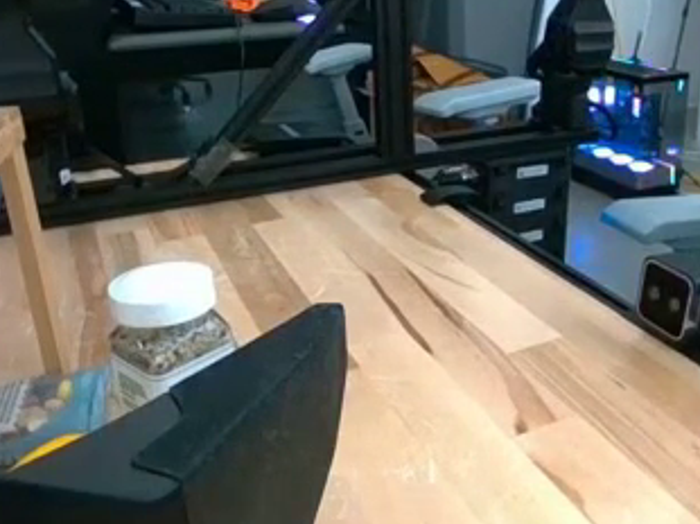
Suppose a toy car drives from the white lid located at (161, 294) straight to the photo's left side. Does it have to cross the middle of the photo?
Answer:
No.
To centre the white lid, which direction would be counterproductive to pan, left or right?
Answer:
Right.
Which side of the image, right or left, is nearer to the white-lidded jar?
Answer:
Left.
